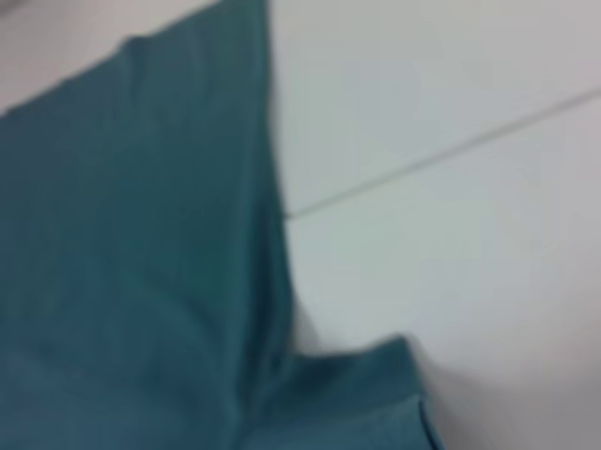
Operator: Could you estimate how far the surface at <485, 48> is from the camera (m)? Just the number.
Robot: 0.40
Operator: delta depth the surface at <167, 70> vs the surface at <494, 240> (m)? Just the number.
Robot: 0.25
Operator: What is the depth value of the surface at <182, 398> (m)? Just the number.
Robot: 0.36
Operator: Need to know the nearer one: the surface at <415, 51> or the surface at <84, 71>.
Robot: surface at <415, 51>
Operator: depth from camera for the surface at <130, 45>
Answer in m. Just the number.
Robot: 0.63
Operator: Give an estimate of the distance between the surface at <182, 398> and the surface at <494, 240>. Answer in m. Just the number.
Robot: 0.21
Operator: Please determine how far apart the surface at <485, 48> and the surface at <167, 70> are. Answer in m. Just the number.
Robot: 0.31
